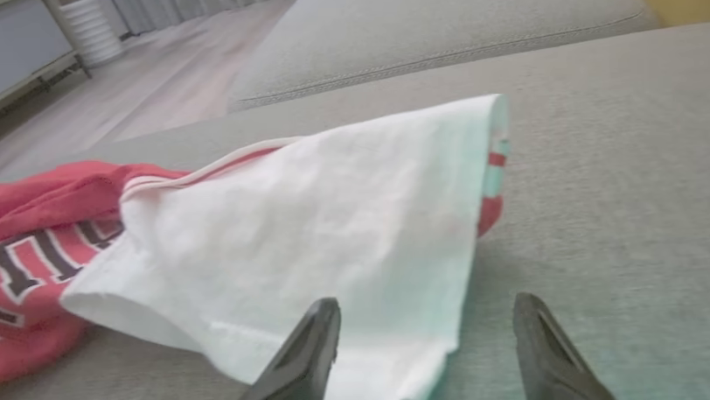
Question: I'd like to know which is nearer the camera: the surface at 103,121 or the surface at 108,320.
Answer: The surface at 108,320.

Question: What's the depth to the white sleeve at pixel 323,232?
Answer: Approximately 144 mm.

Question: Please report the distance between the lens and the surface at 617,221.
Answer: Approximately 152 mm.

Question: Is distance camera to the surface at 630,126 smaller than 86 mm? (yes/no)
Answer: No.

Question: camera to the surface at 386,59 distance pls
Answer: Approximately 541 mm.

Question: What depth does the camera see the surface at 249,3 at?
Answer: Approximately 3554 mm.

